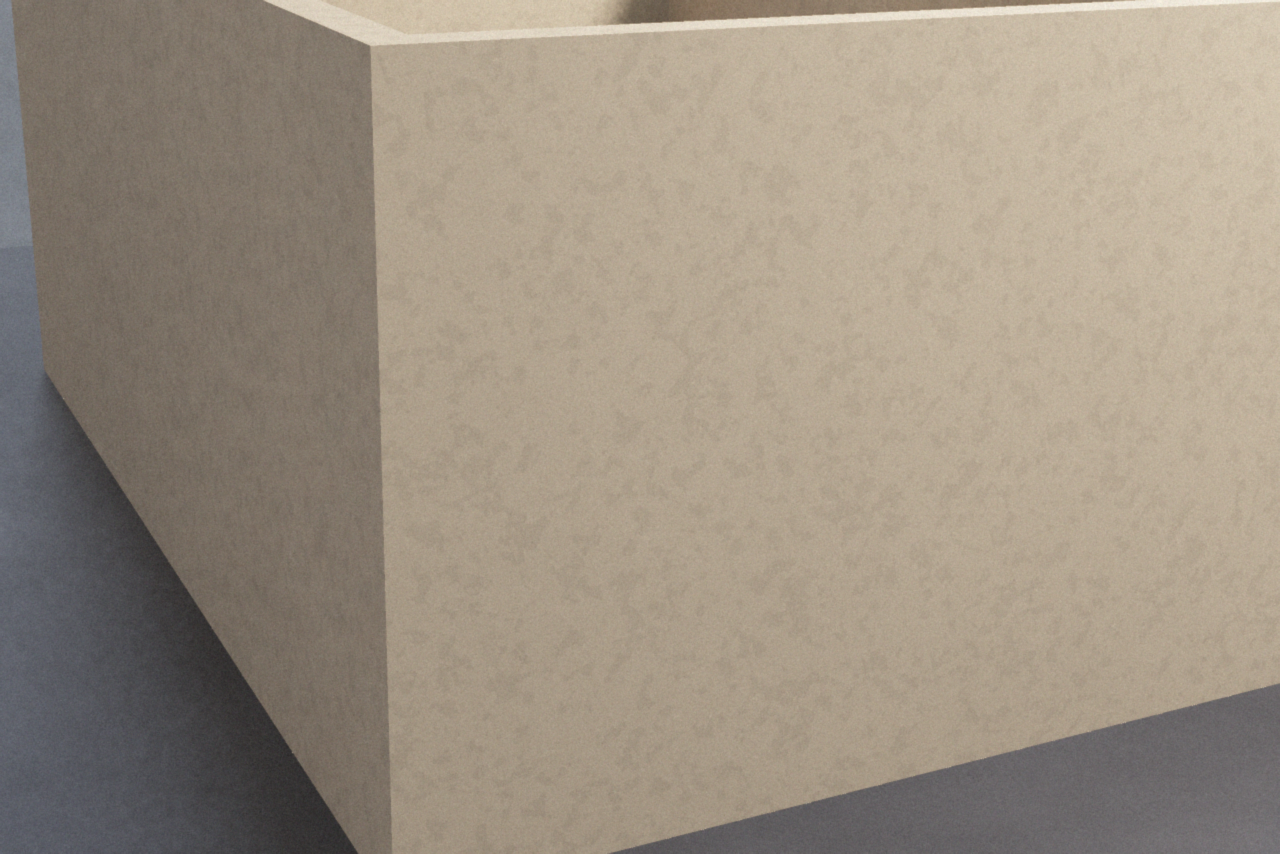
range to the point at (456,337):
34.5 centimeters
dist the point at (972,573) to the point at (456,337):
13.9 centimeters
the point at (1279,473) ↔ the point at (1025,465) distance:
7.8 centimeters
